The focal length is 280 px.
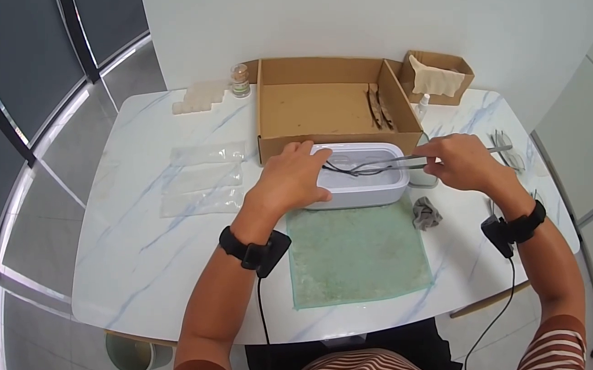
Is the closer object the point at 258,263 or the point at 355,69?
the point at 258,263

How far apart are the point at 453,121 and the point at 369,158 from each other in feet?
1.10

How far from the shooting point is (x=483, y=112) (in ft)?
2.20

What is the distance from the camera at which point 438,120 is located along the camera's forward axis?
0.66 metres

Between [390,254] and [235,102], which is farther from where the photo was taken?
[235,102]

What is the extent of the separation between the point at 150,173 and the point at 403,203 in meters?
0.53

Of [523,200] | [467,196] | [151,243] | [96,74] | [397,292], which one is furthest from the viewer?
[96,74]

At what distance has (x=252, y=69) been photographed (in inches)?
24.93

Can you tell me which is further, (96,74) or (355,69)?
(96,74)

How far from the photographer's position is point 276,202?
0.34 metres

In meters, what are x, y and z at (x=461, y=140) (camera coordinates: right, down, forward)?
(0.234, -0.060, 0.344)

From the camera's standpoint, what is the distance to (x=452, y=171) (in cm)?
34.3

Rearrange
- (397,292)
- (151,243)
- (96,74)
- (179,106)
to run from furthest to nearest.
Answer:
(96,74) > (179,106) > (151,243) > (397,292)

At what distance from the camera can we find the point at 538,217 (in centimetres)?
26.3

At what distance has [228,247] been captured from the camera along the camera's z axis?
340 mm

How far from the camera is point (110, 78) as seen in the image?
1.93m

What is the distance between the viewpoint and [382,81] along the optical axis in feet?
2.13

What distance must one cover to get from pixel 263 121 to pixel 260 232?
14.04 inches

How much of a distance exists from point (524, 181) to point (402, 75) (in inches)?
17.46

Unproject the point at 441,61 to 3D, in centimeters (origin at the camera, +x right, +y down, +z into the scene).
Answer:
(39.4, -33.6, 63.3)

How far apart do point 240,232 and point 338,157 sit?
25.1 centimetres

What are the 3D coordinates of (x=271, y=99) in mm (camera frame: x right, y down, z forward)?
(-62, -206, 656)

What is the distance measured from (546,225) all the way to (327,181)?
37.3 centimetres
